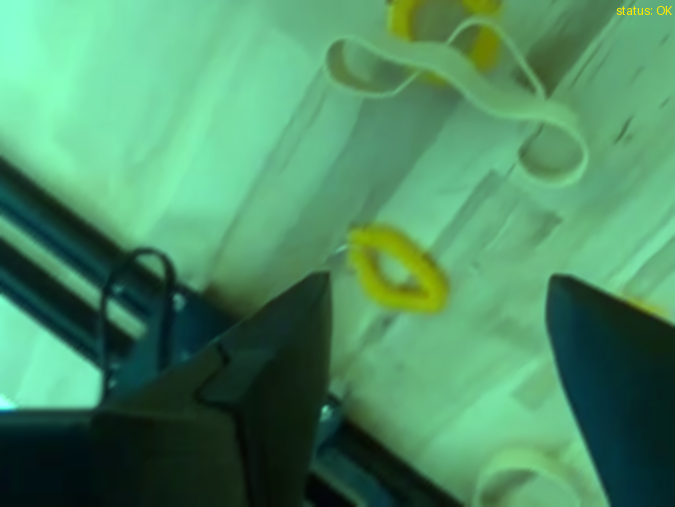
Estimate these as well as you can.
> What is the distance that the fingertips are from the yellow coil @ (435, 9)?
Approximately 7.1 in.
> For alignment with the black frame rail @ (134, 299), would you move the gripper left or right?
Left.
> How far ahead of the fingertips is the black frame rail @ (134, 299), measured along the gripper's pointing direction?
Approximately 7.8 in.
